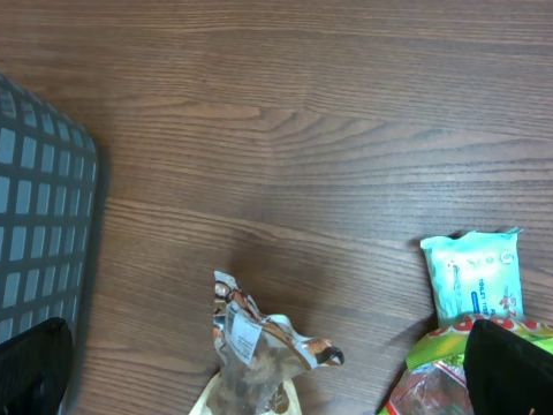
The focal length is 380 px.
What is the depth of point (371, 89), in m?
0.383
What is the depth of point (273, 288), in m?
0.390
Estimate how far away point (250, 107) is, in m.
0.405
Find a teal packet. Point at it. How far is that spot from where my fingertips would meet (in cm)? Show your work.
Where the fingertips would meet: at (259, 341), depth ≈ 9.5 cm
Teal packet: at (472, 261), depth ≈ 32.4 cm
Ahead = object depth - fingertip depth = 32.4 - 9.5 = 22.9 cm
Right of the fingertips ≈ 18.4 cm
Down from the fingertips ≈ 1.2 cm
Distance = √(ahead² + right² + down²) = √(22.9² + 18.4² + 1.2²) = 29.4 cm
